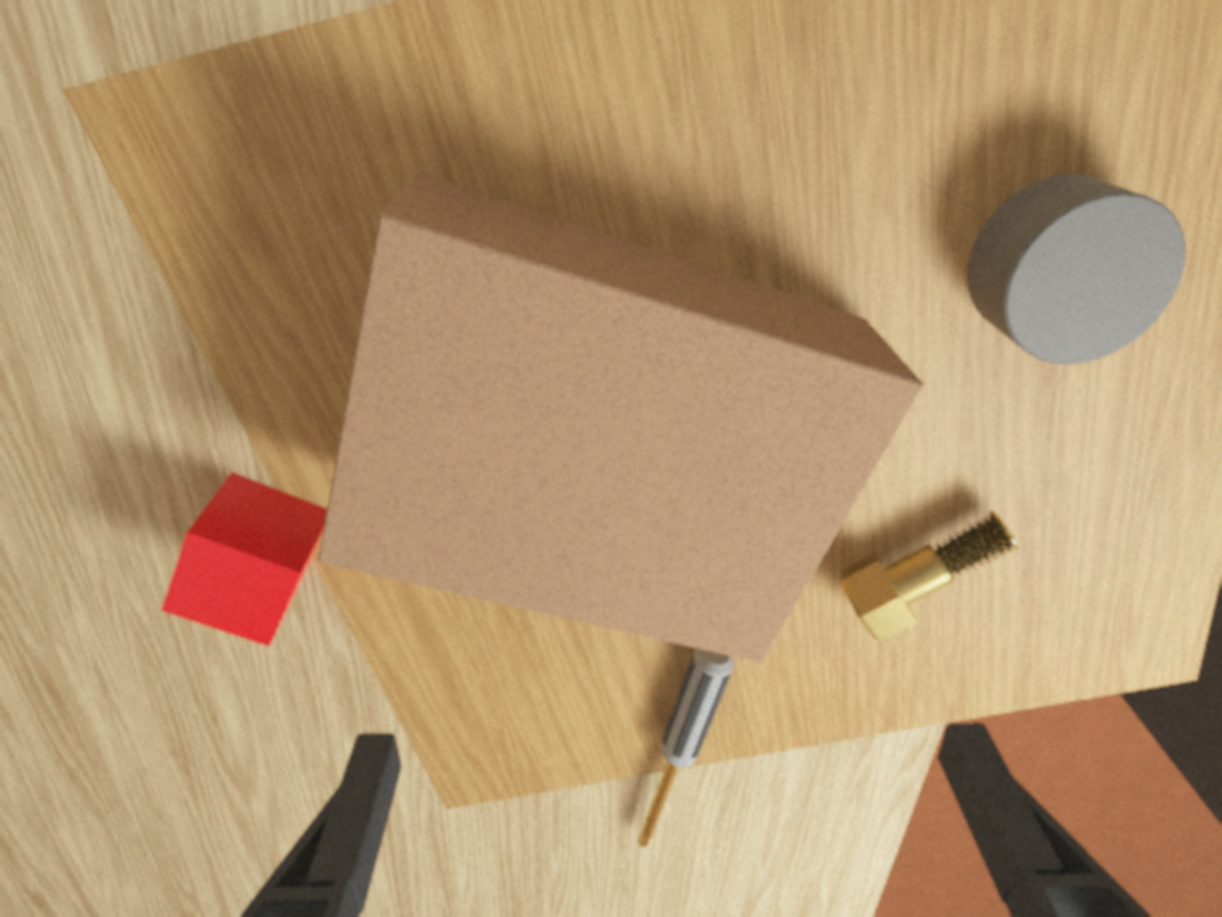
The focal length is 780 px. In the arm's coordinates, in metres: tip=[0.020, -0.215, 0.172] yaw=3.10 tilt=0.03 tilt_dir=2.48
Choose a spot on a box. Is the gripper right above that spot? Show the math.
Box: pixel (598, 425)
Where the gripper would land: (631, 425)
Error right in the image ≈ -0.011 m
Error up in the image ≈ 0.001 m
Image right, in the arm's axes = (cos(yaw), sin(yaw)) = (cos(3.10), sin(3.10)) = (-0.999, 0.042)
Image up, in the arm's axes = (-sin(yaw), cos(yaw)) = (-0.042, -0.999)
Move = error right × image right + error up × image up = -0.011 × (-0.999, 0.042) + 0.001 × (-0.042, -0.999) = (0.011, -0.001) m
Goal = tip + move = (0.020, -0.215) + (0.011, -0.001) = (0.031, -0.216) m
Distance to move = √(0.011² + (-0.001)²) = 0.011 m
Lined up (within 0.02 m)? 0.011 < 0.02, so yes
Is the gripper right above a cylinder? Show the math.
Cylinder: pixel (1075, 268)
Where the gripper would land: (631, 425)
Error right in the image ≈ 0.148 m
Error up in the image ≈ 0.040 m
Image right, in the arm's axes = (cos(yaw), sin(yaw)) = (cos(3.10), sin(3.10)) = (-0.999, 0.042)
Image up, in the arm's axes = (-sin(yaw), cos(yaw)) = (-0.042, -0.999)
Move = error right × image right + error up × image up = 0.148 × (-0.999, 0.042) + 0.040 × (-0.042, -0.999) = (-0.150, -0.034) m
Goal = tip + move = (0.020, -0.215) + (-0.150, -0.034) = (-0.130, -0.249) m
Distance to move = √((-0.150)² + (-0.034)²) = 0.154 m
Lined up (within 0.02 m)? 0.154 ≥ 0.02, so no
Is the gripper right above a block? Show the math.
Block: pixel (245, 558)
Where the gripper would land: (631, 425)
Error right in the image ≈ -0.146 m
Error up in the image ≈ -0.062 m
Image right, in the arm's axes = (cos(yaw), sin(yaw)) = (cos(3.10), sin(3.10)) = (-0.999, 0.042)
Image up, in the arm's axes = (-sin(yaw), cos(yaw)) = (-0.042, -0.999)
Move = error right × image right + error up × image up = -0.146 × (-0.999, 0.042) + (-0.062) × (-0.042, -0.999) = (0.148, 0.056) m
Goal = tip + move = (0.020, -0.215) + (0.148, 0.056) = (0.168, -0.159) m
Distance to move = √(0.148² + 0.056²) = 0.158 m
Lined up (within 0.02 m)? 0.158 ≥ 0.02, so no
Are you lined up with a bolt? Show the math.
Bolt: pixel (919, 575)
Where the gripper would land: (631, 425)
Error right in the image ≈ 0.126 m
Error up in the image ≈ -0.097 m
Image right, in the arm's axes = (cos(yaw), sin(yaw)) = (cos(3.10), sin(3.10)) = (-0.999, 0.042)
Image up, in the arm's axes = (-sin(yaw), cos(yaw)) = (-0.042, -0.999)
Move = error right × image right + error up × image up = 0.126 × (-0.999, 0.042) + (-0.097) × (-0.042, -0.999) = (-0.122, 0.102) m
Goal = tip + move = (0.020, -0.215) + (-0.122, 0.102) = (-0.102, -0.113) m
Distance to move = √((-0.122)² + 0.102²) = 0.159 m
Lined up (within 0.02 m)? 0.159 ≥ 0.02, so no
